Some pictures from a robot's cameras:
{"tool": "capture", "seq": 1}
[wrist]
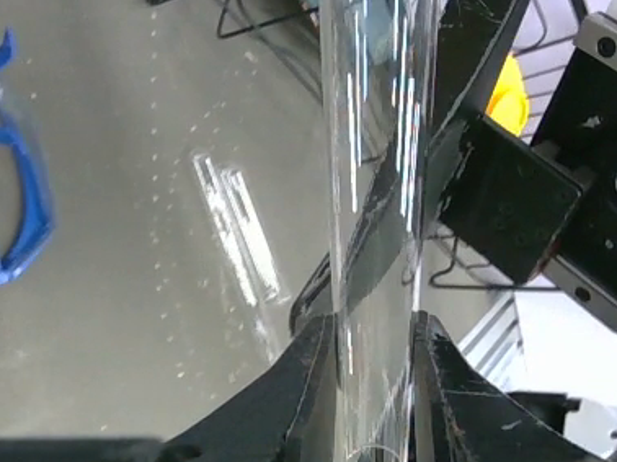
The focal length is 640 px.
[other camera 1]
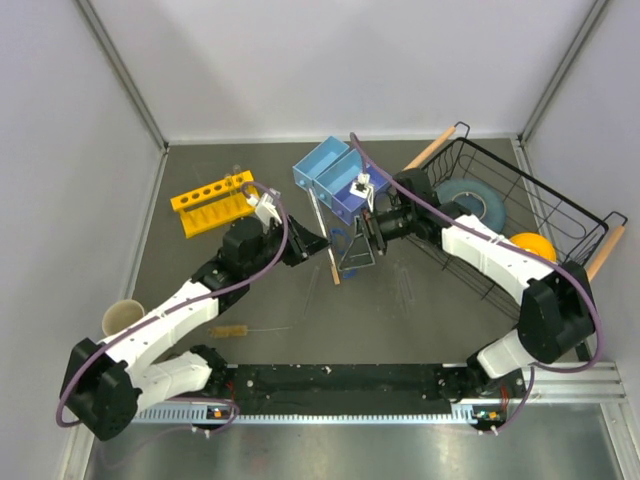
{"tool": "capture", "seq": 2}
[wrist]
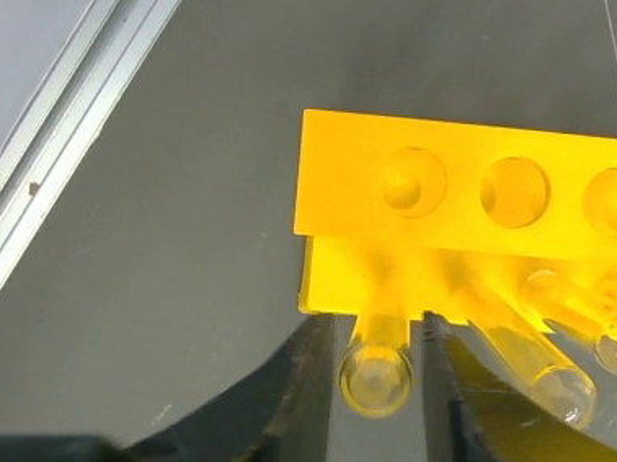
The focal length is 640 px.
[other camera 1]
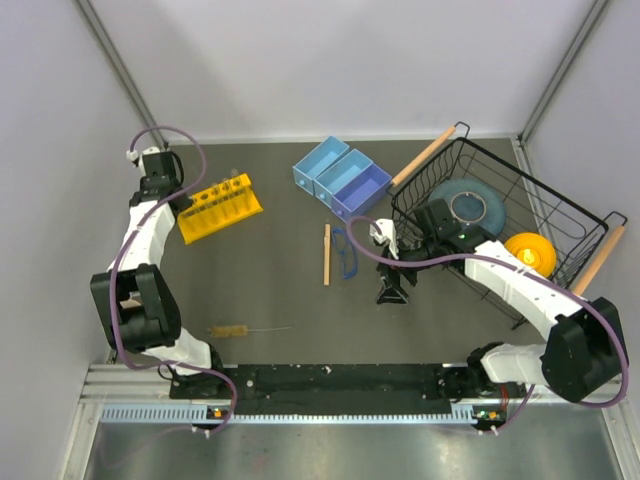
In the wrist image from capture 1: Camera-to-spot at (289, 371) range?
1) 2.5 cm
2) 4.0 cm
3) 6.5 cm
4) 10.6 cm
4
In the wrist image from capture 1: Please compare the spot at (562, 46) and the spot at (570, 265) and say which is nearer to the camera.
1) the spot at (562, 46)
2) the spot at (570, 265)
2
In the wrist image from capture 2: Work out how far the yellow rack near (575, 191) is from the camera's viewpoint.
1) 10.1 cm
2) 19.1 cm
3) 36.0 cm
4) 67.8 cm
2
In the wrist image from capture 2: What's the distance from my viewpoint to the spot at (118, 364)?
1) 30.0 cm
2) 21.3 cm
1
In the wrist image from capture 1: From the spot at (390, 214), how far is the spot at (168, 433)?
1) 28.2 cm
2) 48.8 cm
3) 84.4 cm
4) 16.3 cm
1
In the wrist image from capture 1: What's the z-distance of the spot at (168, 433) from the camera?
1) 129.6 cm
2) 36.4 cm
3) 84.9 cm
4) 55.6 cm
2
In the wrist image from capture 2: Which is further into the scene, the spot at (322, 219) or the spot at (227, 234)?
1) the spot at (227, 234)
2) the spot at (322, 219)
1
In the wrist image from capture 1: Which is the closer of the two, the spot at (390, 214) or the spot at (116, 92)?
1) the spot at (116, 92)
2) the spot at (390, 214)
2
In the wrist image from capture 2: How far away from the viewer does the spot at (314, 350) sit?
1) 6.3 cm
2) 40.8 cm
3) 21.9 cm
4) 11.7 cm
4
